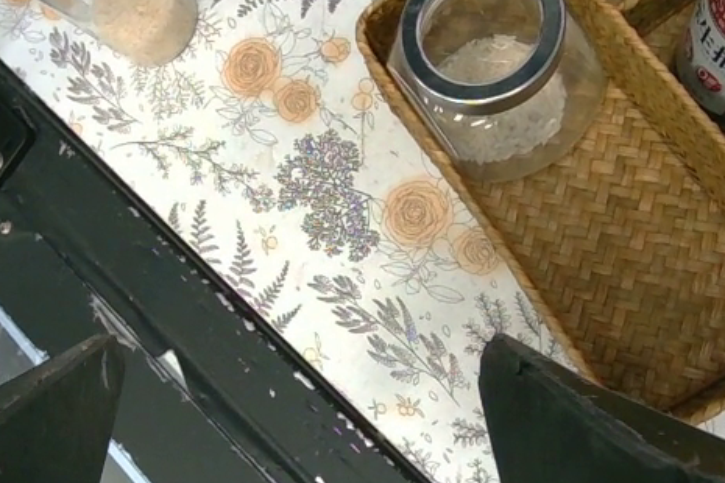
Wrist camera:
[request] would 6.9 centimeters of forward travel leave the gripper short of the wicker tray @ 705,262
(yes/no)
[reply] Yes
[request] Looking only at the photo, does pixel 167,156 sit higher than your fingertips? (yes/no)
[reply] Yes
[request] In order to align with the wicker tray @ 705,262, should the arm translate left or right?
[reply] right
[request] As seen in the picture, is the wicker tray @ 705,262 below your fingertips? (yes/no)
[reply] No
